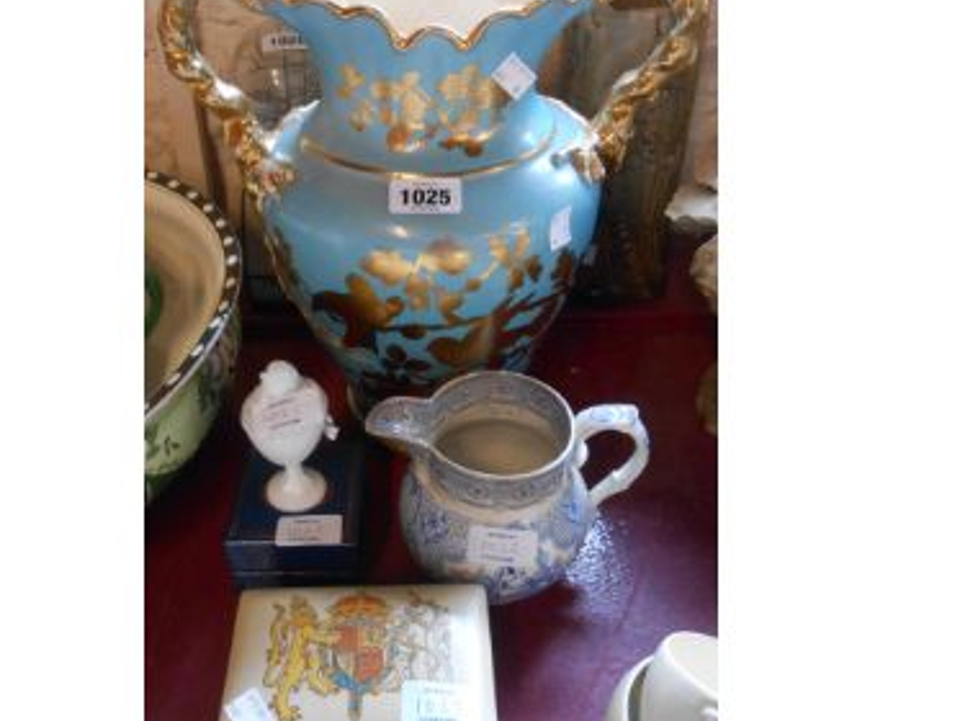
### Could you estimate how far the ceramic lidded box is from the camera?
0.656 metres.

### How far off is the green ceramic planter from whoever took this picture?
0.873 metres.

### How far does the camera sit from the large two-handled vase?
0.724 metres.

